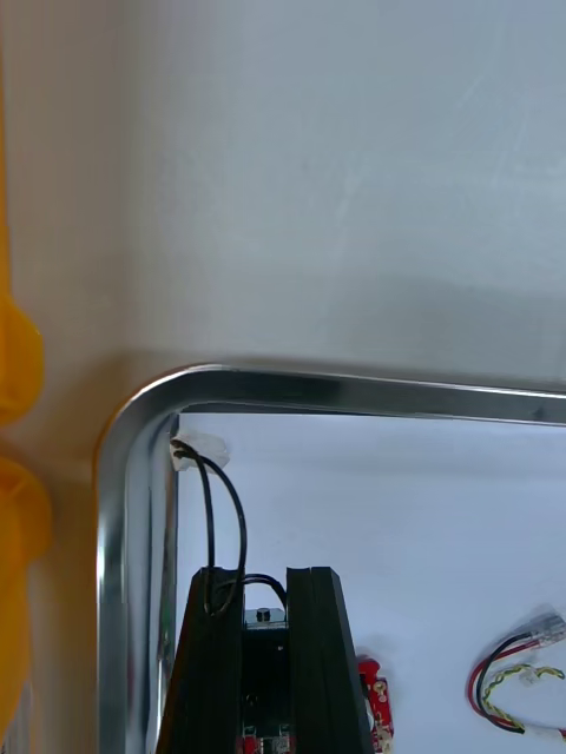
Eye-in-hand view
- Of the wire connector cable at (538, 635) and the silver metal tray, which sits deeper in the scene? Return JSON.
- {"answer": "wire connector cable"}
